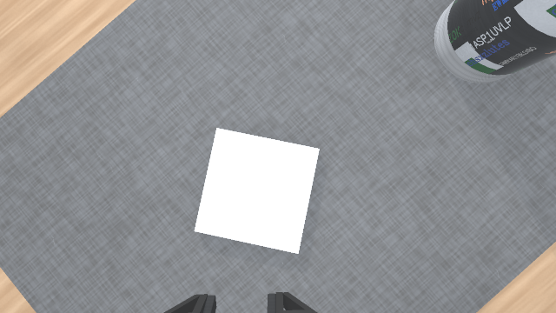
> How far is point column 272, row 25 from the fingertips, broken down into sideways, up-down and forward-back (inches)? Roughly is fine.
right 0 in / up 3 in / forward 5 in
> Please state the horizontal and vertical adjustment that aligns the gripper's axis with point column 351, row 171. (Unit: inches) Roughly is fine.
right 2 in / up 0 in
> Does point column 162, row 230 sit on the left-hand side of the gripper in this picture?
yes
> 6.5 in forward along the gripper axis — would that still leave it short of point column 162, row 230?
no
> i need the depth for the tile
(Unit: inches) Roughly is fine.
7 in
